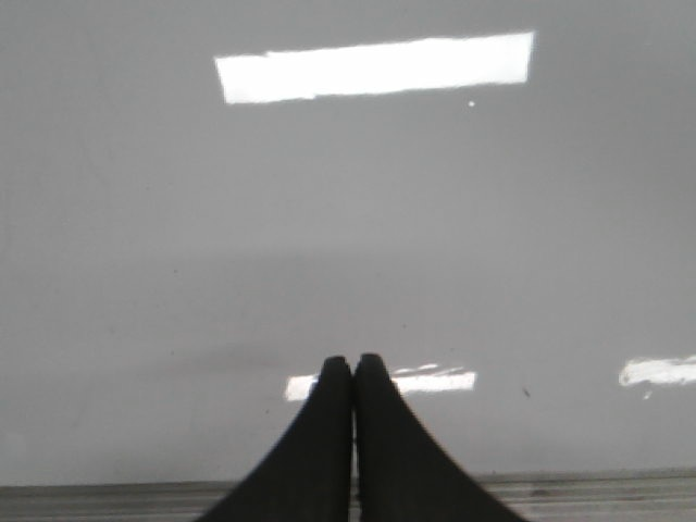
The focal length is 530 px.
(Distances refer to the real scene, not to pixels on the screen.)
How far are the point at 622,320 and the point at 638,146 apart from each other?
2.52 inches

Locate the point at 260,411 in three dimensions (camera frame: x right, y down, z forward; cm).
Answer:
(-3.1, 5.4, 17.9)

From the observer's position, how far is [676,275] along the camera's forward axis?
0.19m

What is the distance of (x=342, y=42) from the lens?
20.2 cm

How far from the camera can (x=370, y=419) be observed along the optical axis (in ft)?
0.28

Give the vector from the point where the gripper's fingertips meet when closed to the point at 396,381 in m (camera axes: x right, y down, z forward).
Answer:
(0.014, 0.013, 0.064)

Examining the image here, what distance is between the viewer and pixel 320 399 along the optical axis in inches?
3.63

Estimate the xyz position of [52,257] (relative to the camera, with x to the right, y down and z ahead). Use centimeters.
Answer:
(-10.4, 0.3, 18.7)

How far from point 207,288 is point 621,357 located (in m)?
0.14

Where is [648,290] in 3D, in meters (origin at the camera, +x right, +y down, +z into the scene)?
(0.103, 0.014, 0.187)

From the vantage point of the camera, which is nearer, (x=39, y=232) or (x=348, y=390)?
(x=348, y=390)

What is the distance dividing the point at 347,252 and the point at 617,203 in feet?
0.32

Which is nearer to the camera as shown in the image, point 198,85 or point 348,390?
point 348,390

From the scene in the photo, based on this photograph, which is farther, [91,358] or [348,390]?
[91,358]

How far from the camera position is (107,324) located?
0.18 m

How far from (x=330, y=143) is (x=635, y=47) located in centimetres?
12.1

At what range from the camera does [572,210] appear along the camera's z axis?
0.627 feet

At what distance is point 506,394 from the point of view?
0.18 meters

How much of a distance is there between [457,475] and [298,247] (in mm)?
126

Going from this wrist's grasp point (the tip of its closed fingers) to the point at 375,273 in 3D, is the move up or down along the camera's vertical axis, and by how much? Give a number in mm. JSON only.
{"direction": "up", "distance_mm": 23}

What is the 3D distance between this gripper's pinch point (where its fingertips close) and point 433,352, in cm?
7.1

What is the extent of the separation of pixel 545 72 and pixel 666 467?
14.3 centimetres

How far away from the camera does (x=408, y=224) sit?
0.19 m

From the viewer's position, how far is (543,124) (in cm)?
19.7

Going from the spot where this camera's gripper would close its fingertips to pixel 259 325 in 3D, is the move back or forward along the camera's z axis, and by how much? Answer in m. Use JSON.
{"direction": "forward", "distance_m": 0.066}
